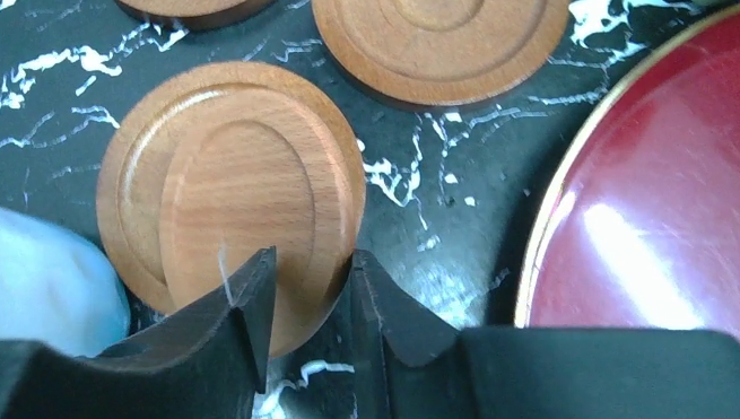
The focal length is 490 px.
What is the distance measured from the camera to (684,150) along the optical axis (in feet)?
0.67

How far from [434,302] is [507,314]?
28 millimetres

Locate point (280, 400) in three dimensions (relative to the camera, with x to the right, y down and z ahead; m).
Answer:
(-0.035, 0.074, 0.188)

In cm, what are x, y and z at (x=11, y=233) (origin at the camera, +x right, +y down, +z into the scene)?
(-10.4, 0.7, 13.5)

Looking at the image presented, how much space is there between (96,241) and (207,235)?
0.06m

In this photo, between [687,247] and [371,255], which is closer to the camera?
[371,255]

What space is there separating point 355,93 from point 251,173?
0.06m

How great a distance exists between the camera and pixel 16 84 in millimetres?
212

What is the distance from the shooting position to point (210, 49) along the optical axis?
21.5 centimetres

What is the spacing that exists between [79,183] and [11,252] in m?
0.09

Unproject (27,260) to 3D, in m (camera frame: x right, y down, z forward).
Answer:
(-0.098, 0.015, 0.133)

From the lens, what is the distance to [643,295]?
0.631 feet

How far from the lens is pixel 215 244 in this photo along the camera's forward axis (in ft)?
0.57

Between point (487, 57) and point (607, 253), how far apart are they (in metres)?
0.09

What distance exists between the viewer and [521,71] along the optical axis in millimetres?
200

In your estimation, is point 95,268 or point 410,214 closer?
point 95,268

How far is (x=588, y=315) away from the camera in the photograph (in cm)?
19.1

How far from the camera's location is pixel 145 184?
194 millimetres

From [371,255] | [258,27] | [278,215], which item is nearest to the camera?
[371,255]

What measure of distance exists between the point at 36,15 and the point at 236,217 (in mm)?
152

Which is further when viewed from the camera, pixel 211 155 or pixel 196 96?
pixel 196 96

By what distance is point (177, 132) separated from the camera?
19.8 cm

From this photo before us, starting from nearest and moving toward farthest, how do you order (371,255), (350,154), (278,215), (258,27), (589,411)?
(589,411) < (371,255) < (278,215) < (350,154) < (258,27)
